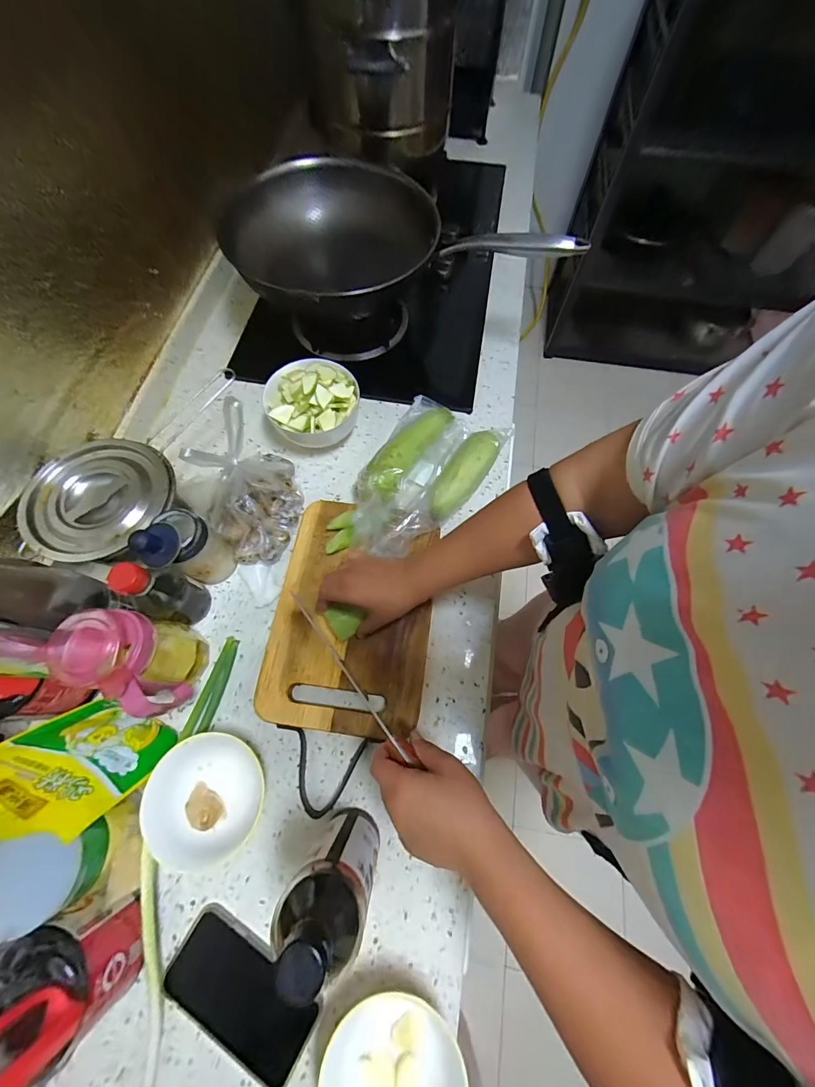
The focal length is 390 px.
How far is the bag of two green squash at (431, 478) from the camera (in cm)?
56.7
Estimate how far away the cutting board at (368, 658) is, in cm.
51.9
